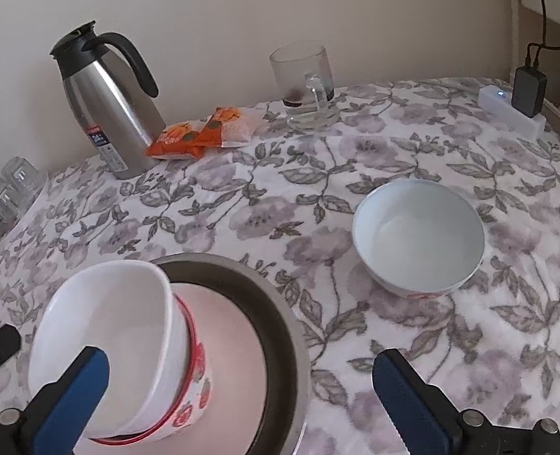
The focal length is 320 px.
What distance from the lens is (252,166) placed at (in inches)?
16.51

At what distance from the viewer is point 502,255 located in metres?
0.25

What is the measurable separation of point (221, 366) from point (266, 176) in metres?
0.26

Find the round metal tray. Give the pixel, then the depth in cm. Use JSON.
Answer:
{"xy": [284, 336], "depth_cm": 19.8}

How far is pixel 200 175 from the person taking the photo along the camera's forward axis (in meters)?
0.42

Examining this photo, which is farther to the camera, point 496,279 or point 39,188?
point 39,188

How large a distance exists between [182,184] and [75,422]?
1.255 feet

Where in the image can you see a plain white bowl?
[108, 347]

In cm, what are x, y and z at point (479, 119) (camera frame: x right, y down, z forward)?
(30.5, -16.7, 39.2)

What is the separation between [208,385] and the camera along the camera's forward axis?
0.18 metres

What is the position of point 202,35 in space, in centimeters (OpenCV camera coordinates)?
(-12.3, -34.4, 48.0)

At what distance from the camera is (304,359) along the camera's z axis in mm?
183

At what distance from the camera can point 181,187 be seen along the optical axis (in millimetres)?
422

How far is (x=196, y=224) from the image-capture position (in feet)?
1.24

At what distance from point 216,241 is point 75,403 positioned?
0.929ft

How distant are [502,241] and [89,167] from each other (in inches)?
28.62

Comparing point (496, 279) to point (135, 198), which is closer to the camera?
point (496, 279)

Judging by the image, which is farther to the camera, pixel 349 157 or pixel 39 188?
pixel 39 188

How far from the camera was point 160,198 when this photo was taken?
423 millimetres
